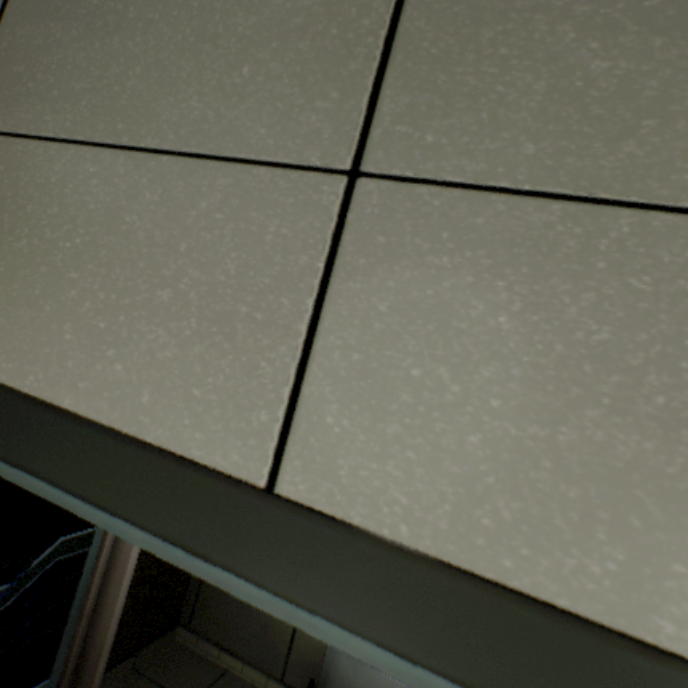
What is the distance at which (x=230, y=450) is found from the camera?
0.65 m

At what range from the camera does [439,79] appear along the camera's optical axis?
62cm

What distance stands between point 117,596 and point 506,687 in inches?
135

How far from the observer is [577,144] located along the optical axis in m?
0.56

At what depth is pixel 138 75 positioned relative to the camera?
77 centimetres

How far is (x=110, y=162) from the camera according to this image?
2.51ft

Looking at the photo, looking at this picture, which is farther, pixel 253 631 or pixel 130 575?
pixel 253 631

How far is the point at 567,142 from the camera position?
0.57 m

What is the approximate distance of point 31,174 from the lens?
81 cm

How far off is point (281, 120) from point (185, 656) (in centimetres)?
430

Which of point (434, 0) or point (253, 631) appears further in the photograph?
point (253, 631)

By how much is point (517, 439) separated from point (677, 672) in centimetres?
22

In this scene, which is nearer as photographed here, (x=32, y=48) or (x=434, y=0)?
(x=434, y=0)

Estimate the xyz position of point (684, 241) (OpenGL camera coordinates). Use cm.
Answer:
(34, 11, -52)

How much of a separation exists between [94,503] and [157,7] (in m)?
0.78

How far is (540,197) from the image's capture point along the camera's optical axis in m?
0.57

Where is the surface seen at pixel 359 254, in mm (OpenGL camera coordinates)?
(18, 114, -624)

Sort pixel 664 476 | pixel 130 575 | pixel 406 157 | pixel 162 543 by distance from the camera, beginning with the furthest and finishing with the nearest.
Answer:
pixel 130 575, pixel 162 543, pixel 406 157, pixel 664 476

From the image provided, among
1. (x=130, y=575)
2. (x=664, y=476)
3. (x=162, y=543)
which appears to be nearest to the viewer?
(x=664, y=476)

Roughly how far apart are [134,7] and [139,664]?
13.6ft

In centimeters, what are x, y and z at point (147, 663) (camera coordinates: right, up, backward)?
(-138, -218, -376)

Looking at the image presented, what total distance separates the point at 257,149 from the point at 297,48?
159 mm

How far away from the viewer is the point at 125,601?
3.38m
